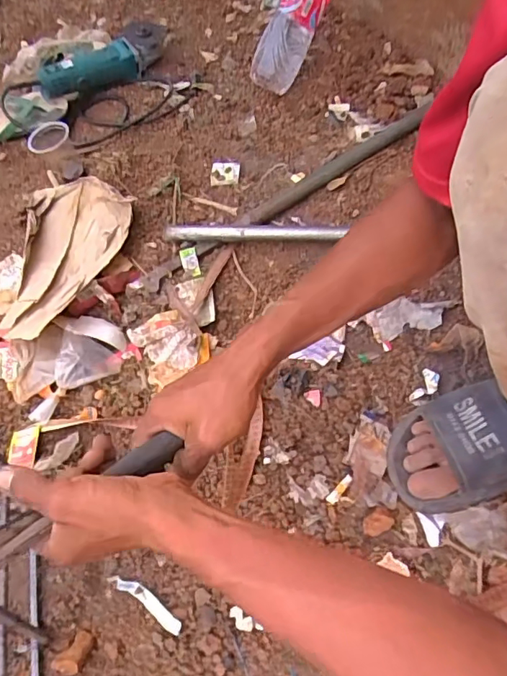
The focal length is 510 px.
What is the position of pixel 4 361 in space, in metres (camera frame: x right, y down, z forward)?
(-0.353, 0.032, 0.724)

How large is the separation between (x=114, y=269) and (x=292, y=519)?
428mm

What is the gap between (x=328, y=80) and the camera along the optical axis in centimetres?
95.7

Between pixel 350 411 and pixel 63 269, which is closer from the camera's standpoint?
pixel 350 411

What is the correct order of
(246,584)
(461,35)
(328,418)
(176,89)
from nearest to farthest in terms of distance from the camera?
(246,584)
(328,418)
(461,35)
(176,89)

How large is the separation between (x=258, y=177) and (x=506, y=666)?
74.1cm

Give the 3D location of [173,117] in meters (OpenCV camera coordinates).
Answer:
(-0.156, -0.430, 0.959)

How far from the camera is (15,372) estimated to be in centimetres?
71.7

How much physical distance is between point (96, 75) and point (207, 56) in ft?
0.79

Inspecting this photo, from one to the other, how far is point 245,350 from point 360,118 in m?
0.67

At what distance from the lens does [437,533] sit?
1.831 ft

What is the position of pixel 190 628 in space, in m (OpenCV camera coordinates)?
(-0.065, 0.299, 0.544)

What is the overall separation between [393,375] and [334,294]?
0.27 metres

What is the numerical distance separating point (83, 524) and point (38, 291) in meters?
0.49

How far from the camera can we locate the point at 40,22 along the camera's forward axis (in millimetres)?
1172

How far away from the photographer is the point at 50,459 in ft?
2.06

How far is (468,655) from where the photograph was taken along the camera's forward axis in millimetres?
271

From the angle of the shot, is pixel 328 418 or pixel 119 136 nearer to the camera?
pixel 328 418

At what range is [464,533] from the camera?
546 millimetres

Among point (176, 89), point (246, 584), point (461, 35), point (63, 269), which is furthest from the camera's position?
point (176, 89)

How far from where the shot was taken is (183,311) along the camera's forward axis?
28.67 inches

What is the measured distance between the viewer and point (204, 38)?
3.483ft

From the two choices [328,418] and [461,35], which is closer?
[328,418]
